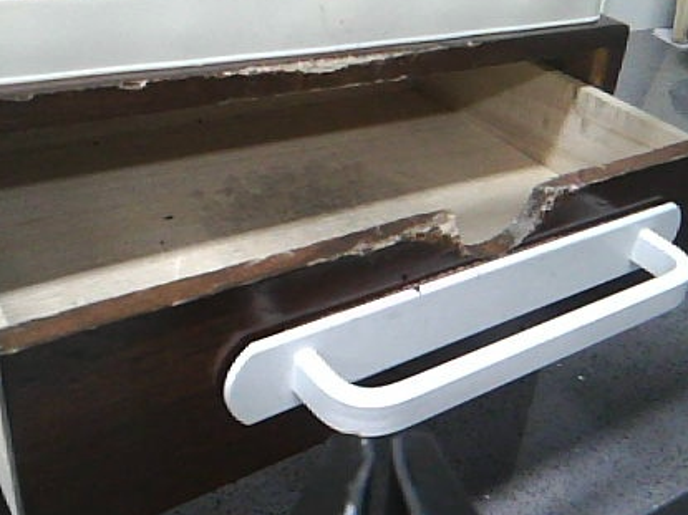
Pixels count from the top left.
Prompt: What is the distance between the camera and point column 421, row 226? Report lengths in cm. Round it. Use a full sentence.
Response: The z-distance from the camera to point column 421, row 226 is 25 centimeters.

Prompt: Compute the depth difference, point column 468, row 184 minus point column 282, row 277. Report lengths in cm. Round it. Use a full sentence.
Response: The distance from the camera to point column 468, row 184 exceeds that to point column 282, row 277 by 20 centimeters.

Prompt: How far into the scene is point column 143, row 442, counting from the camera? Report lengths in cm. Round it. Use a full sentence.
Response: From the lens, point column 143, row 442 is about 23 centimeters away.

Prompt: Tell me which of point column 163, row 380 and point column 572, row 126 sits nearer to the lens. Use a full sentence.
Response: In the comparison between point column 163, row 380 and point column 572, row 126, the closer to the camera is point column 163, row 380.

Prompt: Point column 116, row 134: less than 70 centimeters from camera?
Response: Yes

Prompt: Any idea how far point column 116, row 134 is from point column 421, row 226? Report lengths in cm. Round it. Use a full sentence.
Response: Point column 116, row 134 and point column 421, row 226 are 23 centimeters apart.

